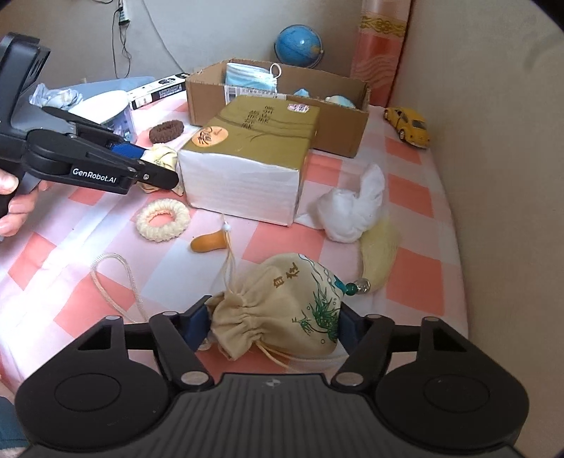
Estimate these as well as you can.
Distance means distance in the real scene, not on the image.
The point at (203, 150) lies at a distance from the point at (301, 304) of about 131 mm.
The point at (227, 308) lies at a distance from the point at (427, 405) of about 98 mm.
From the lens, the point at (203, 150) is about 182 mm away.
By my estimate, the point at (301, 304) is 126 mm from the camera.
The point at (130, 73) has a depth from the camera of 1257 mm.
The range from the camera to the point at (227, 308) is 122 mm.
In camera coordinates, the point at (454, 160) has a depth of 268 mm.
